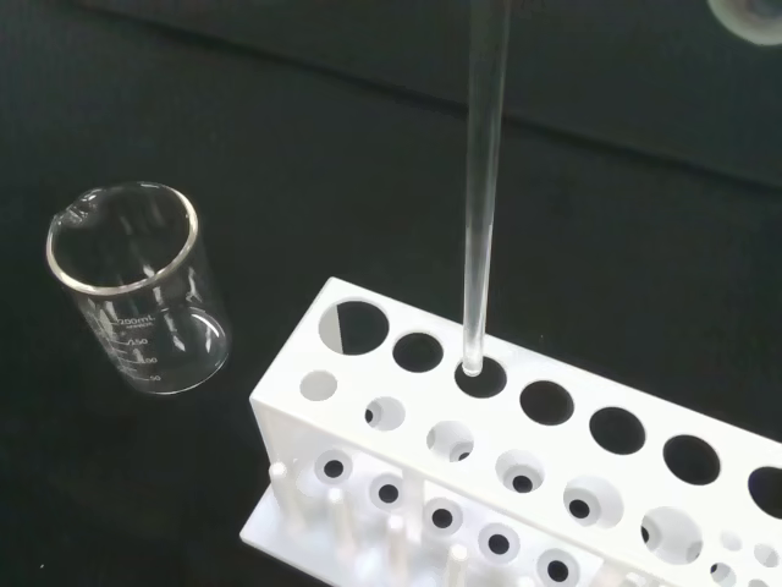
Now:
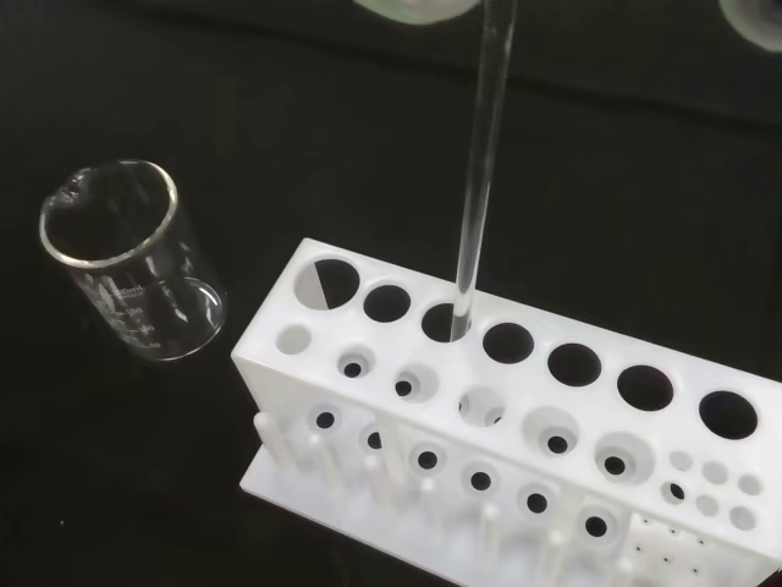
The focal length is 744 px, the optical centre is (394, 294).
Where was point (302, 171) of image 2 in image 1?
[315, 203]
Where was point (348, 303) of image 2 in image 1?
[377, 350]
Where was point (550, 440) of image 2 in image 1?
[571, 504]
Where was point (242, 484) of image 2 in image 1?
[242, 535]
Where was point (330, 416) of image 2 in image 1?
[339, 464]
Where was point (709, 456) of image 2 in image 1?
[760, 537]
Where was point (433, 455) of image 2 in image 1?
[448, 513]
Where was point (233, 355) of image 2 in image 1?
[252, 398]
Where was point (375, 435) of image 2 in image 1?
[389, 489]
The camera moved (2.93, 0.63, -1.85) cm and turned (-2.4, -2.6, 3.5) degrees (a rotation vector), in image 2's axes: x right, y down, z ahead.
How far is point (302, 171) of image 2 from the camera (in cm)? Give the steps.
In image 1: (315, 203)
Lens distortion: small
With the camera's turn undone = (315, 203) rotated by (2.4, 2.6, -3.5) degrees = (342, 176)
Parallax in x = 342 - 302 = 40 px
Pixels from centre = 342 - 394 = -52 px
Depth = (focal length * move right - pixels from centre * move ahead) / parallax = (744 * 2.93 - (-52) * (-1.85)) / 40 = (2179.92 - 96.2) / 40 = 2083.72 / 40 = 52.1 cm
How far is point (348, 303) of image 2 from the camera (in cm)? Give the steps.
In image 1: (377, 350)
Lens distortion: small
With the camera's turn undone = (377, 350) rotated by (2.4, 2.6, -3.5) degrees = (413, 319)
Parallax in x = 413 - 348 = 65 px
Pixels from centre = 413 - 394 = 19 px
Depth = (focal length * move right - pixels from centre * move ahead) / parallax = (744 * 2.93 - 19 * (-1.85)) / 65 = (2179.92 - (-35.15)) / 65 = 2215.07 / 65 = 34.1 cm
